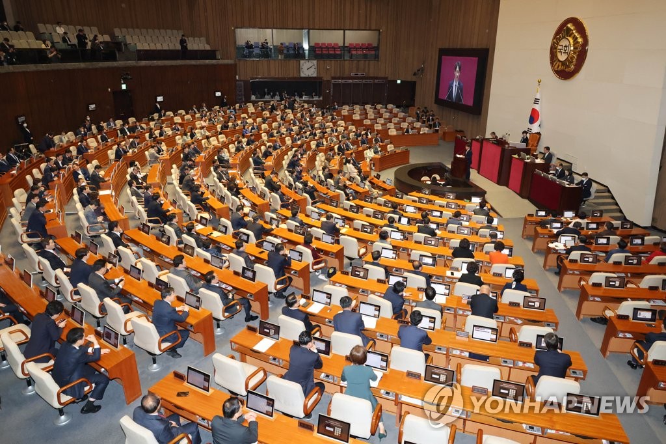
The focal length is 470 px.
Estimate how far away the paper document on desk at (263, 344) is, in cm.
699.2
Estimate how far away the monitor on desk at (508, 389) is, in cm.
564.1
